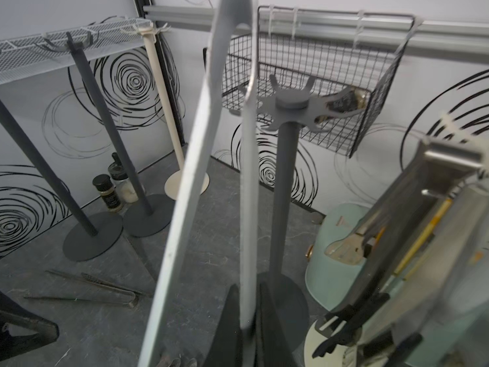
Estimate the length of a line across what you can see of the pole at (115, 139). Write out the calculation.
Real size ≈ 38.8 cm
Endpoints: (75, 48), (148, 215)
Apparent size = √((148 - 75)² + (215 - 48)²) = 182 px
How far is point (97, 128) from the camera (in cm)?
67.7
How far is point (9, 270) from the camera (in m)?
0.515
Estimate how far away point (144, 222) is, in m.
0.596
